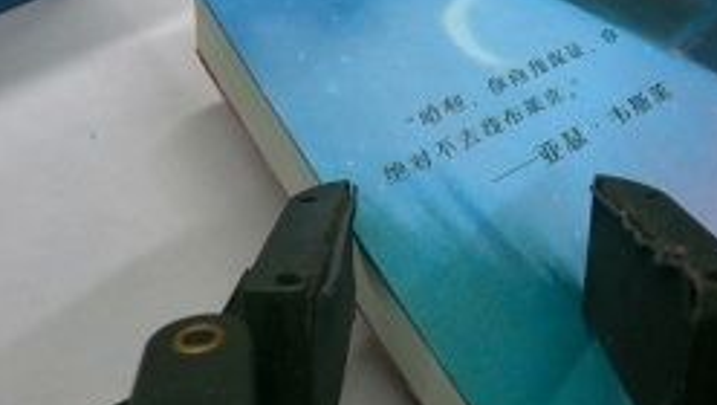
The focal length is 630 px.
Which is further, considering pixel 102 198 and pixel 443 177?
pixel 102 198

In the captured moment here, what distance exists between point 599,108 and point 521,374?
60 mm

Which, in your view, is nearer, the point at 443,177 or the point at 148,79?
the point at 443,177

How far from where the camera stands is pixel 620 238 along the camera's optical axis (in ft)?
0.265

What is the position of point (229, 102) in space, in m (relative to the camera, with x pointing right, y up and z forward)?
(-0.028, 0.022, 0.143)

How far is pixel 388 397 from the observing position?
0.416 ft

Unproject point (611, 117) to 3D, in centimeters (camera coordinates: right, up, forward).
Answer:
(5.1, 1.7, 12.1)

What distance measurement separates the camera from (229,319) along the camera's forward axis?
0.224ft

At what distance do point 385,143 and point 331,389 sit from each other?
0.043m

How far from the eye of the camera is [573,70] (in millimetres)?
127

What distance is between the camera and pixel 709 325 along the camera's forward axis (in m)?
0.064

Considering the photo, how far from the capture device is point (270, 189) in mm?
147

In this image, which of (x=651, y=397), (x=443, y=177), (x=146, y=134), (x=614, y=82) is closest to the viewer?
(x=651, y=397)

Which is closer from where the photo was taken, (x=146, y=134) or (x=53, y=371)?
(x=53, y=371)

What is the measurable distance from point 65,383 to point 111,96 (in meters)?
0.067

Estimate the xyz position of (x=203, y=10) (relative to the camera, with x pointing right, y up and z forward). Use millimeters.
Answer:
(-28, 35, 117)

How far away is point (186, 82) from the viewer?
0.523ft

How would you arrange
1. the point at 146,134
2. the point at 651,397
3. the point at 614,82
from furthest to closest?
the point at 146,134, the point at 614,82, the point at 651,397

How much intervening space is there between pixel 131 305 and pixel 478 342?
7.3cm

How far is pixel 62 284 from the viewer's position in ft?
0.425

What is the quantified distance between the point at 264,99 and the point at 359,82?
17 millimetres

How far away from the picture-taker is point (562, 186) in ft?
0.349

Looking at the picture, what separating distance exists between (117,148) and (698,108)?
0.129 meters
